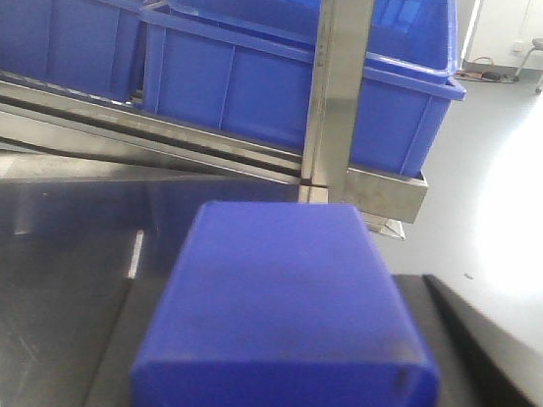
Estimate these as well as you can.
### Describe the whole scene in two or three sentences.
A blurry blue, block-like shape fills the lower middle of the view, in front of a dark, shiny surface. Behind it, large blue plastic bins sit on a metal frame with an upright post. A pale, glossy floor stretches away on the right.

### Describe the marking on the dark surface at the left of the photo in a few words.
A short, pale streak of reflected light

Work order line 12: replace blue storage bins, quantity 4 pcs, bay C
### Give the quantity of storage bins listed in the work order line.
4 pcs

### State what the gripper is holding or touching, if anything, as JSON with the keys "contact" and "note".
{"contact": "unclear", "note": "a blurry blue shape is close to the camera, but it can't be told whether it is part of the gripper or something held"}

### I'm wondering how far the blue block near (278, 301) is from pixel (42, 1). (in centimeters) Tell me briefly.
About 77.0cm.

